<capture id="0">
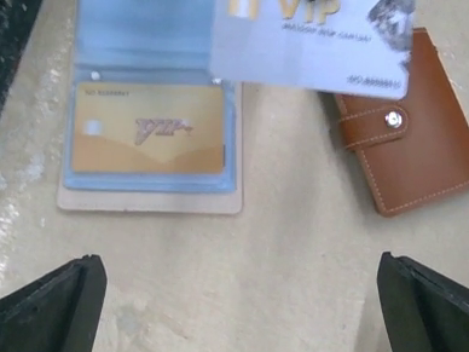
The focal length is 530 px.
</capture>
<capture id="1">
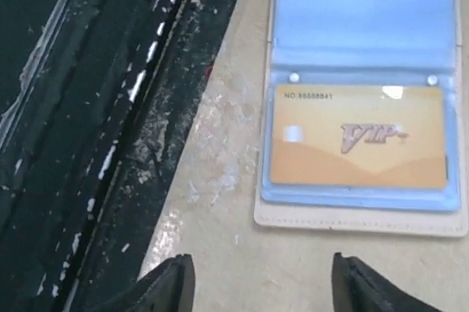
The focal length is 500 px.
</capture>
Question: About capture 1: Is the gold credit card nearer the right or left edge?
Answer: right

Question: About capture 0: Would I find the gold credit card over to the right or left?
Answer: left

